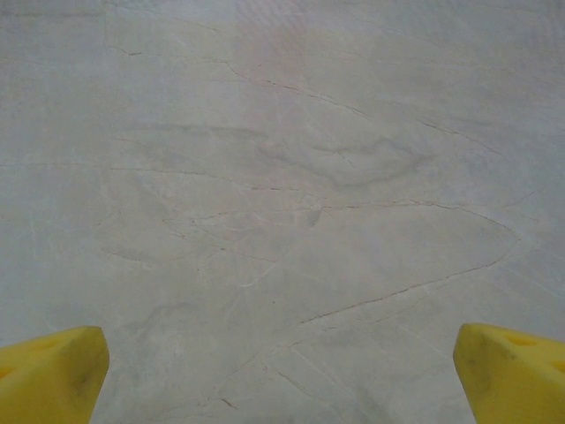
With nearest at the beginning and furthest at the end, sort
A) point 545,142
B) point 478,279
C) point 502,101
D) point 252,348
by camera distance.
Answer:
point 252,348 → point 478,279 → point 545,142 → point 502,101

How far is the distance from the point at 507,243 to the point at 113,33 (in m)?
0.291

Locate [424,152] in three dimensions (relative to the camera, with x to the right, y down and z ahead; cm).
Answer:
(8.5, -3.5, 20.1)

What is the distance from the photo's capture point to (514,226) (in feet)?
0.572

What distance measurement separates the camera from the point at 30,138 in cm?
19.1

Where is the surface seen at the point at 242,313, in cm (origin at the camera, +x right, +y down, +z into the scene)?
(-1.4, 4.1, 14.2)

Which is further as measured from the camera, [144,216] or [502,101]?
[502,101]

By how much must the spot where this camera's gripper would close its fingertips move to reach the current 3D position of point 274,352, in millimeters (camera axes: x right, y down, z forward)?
(-2, 19, 41)

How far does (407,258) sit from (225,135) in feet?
0.388

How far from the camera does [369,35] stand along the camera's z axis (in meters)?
0.273

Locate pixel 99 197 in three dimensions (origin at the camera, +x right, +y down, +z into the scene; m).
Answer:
(-0.088, -0.008, 0.171)

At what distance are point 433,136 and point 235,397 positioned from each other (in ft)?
0.588

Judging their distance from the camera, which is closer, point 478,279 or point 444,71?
point 478,279

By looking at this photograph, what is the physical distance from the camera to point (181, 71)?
232 millimetres

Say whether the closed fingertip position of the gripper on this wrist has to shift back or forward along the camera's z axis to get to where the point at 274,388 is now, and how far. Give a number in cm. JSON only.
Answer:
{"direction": "forward", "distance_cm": 3.4}

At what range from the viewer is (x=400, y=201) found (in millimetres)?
179

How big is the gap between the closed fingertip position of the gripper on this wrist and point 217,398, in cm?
5.0

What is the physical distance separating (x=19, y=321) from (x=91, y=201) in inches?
2.35

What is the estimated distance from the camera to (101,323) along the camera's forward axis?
13.7 cm

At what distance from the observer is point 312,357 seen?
134 millimetres

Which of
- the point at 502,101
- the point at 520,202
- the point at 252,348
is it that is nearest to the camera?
the point at 252,348

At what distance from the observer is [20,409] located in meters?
0.065

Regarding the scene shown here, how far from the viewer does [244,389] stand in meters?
0.126

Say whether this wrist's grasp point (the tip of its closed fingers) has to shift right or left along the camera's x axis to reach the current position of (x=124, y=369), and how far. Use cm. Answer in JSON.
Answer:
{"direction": "left", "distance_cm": 5.7}

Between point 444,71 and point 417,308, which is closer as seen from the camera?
point 417,308

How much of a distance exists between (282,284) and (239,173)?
6.6 centimetres

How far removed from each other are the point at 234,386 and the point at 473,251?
125mm
